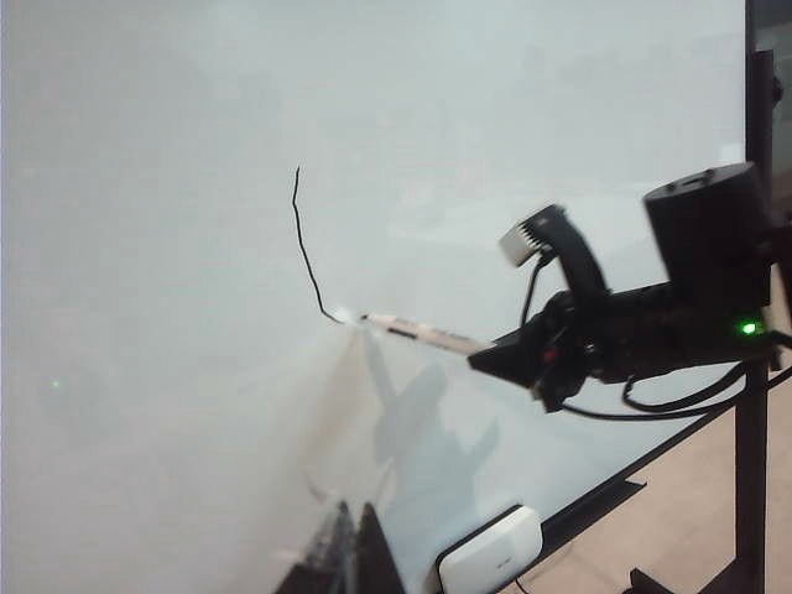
(1) How far in the gripper's pointing direction does the whiteboard @ (191, 417) lie beyond the fingertips (centimetres)?
Solution: approx. 27.5 cm
(2) How far in the gripper's pointing direction does the marker pen @ (422, 333) lie beyond the fingertips (centimetres)?
Solution: approx. 33.5 cm
(3) Based on this wrist cam shot, is the whiteboard @ (191, 417) left of where the TCP is now? Answer yes or no.
Solution: yes
